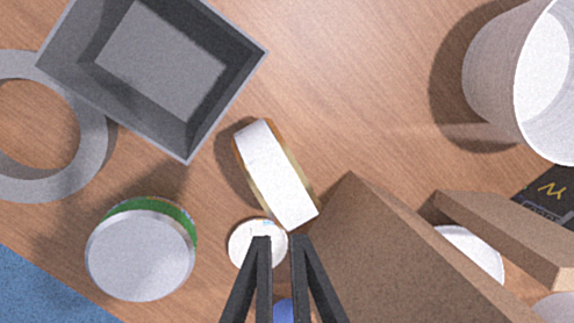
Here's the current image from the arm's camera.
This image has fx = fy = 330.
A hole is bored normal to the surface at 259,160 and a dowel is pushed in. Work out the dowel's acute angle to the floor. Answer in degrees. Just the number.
51
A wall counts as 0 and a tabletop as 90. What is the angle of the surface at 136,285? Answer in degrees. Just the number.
90
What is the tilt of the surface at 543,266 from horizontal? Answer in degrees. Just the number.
90
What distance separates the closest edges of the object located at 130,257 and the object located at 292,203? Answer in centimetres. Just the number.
7
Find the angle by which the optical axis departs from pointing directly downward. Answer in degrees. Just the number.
22
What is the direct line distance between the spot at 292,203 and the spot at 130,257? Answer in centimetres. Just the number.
14
